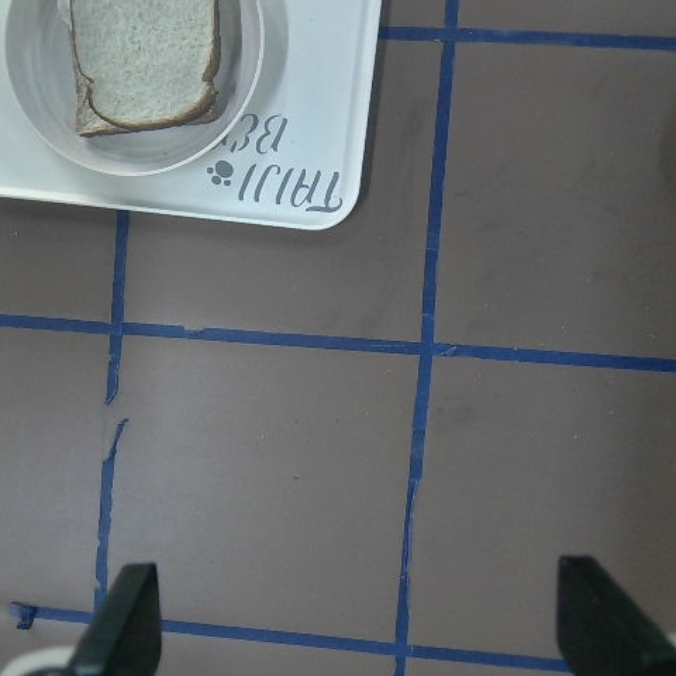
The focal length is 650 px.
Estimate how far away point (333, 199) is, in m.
0.504
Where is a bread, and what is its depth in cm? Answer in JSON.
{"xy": [148, 55], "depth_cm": 47.2}
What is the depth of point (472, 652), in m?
0.513
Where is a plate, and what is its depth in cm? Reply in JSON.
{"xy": [38, 41], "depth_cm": 50.9}
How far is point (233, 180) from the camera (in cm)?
51.0
